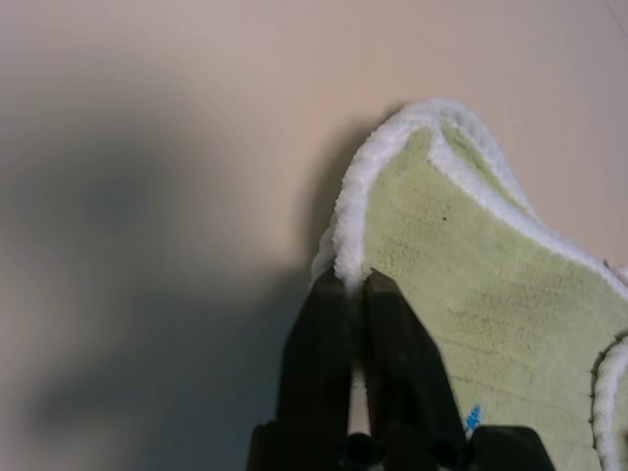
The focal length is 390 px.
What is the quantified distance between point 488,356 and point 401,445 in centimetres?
10.5

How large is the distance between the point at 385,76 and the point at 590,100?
0.211 m

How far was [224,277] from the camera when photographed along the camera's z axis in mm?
118

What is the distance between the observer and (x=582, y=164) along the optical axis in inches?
10.33

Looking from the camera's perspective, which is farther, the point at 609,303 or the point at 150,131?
the point at 609,303

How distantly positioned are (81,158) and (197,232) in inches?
1.40

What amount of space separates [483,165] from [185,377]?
0.136 m

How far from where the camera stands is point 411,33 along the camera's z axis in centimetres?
18.0

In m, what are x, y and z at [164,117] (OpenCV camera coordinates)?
(-0.044, -0.037, 0.113)

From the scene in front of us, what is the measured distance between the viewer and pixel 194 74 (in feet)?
0.394

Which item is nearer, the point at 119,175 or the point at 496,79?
the point at 119,175

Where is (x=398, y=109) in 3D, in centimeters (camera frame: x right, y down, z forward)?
(3.7, -5.7, 16.8)

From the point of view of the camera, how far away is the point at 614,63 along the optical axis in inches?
12.51

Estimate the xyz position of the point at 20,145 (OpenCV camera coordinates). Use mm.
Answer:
(-72, -23, 94)

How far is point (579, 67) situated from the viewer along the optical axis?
27.9 centimetres

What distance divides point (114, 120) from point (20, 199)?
0.031 meters

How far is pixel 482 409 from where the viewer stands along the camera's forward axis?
0.149m

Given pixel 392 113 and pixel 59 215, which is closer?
pixel 59 215

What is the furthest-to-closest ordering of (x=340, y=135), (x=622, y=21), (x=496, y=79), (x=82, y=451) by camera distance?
(x=622, y=21), (x=496, y=79), (x=340, y=135), (x=82, y=451)

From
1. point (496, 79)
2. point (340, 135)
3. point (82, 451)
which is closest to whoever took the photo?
point (82, 451)

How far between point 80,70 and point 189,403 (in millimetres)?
96

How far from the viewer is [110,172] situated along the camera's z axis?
4.09 inches

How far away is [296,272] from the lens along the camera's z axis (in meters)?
0.132
